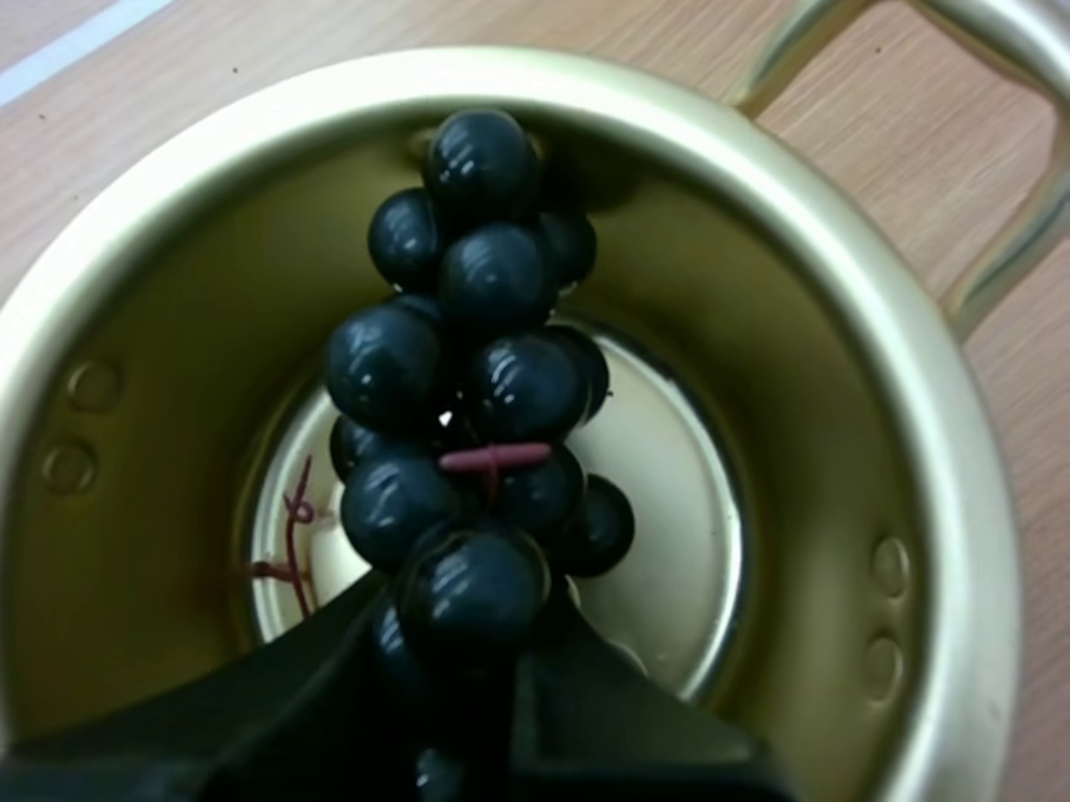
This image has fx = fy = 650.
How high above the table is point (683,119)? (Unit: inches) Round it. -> 3 inches
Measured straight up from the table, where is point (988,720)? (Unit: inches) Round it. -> 3 inches
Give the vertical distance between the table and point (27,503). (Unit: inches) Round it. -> 2 inches
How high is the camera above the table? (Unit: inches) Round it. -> 6 inches
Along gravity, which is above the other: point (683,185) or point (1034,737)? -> Point (683,185)
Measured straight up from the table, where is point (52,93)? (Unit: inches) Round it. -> 0 inches
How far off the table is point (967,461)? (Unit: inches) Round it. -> 3 inches
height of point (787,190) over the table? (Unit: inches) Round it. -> 3 inches
